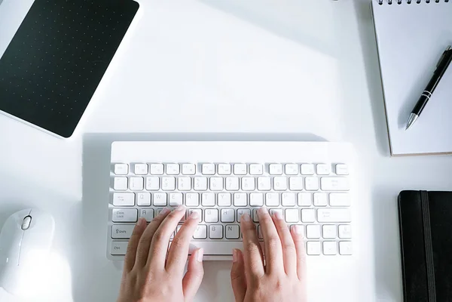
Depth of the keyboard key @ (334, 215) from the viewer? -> That's 69.3 cm.
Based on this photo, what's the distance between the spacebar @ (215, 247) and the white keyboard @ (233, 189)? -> Looks like 7.1 cm.
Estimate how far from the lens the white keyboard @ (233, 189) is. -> That's 70.0 cm.
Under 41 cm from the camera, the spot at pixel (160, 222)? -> no
